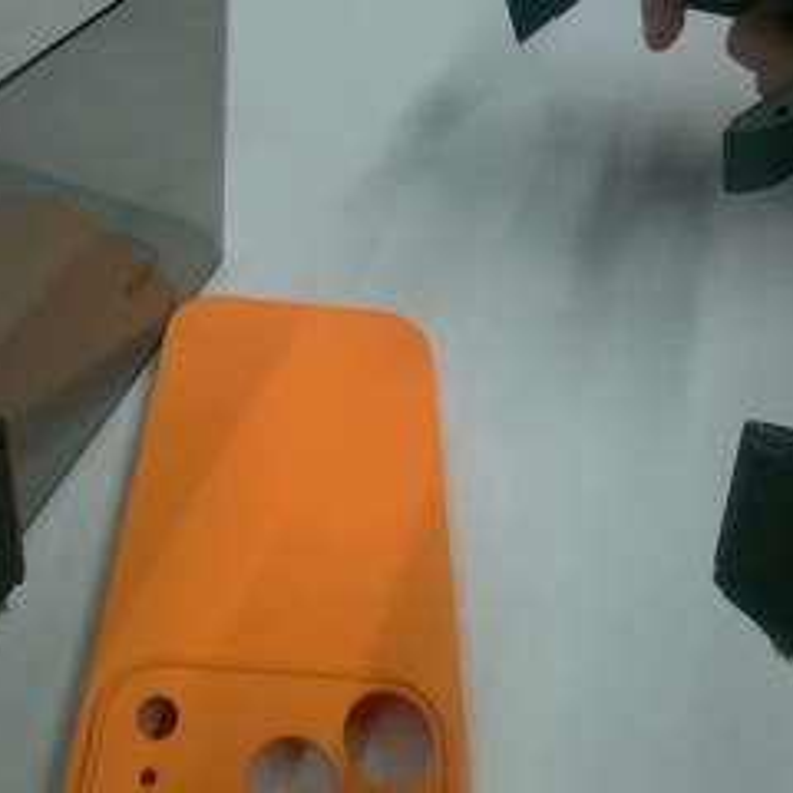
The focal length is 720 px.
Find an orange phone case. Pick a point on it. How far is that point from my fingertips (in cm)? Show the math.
Where the fingertips would meet: pixel (365, 444), depth: about 11.4 cm
Orange phone case: pixel (272, 679), depth: about 14.0 cm
Ahead = object depth - fingertip depth = 14.0 - 11.4 = 2.6 cm
Right of the fingertips: about -1.6 cm
Down from the fingertips: about 4.8 cm
Total distance = sqrt(ahead^2 + right^2 + down^2) = sqrt(2.6^2 + (-1.6)^2 + 4.8^2) = 5.7 cm
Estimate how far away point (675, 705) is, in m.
0.158
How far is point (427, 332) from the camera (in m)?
0.223
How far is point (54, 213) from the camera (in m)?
0.136
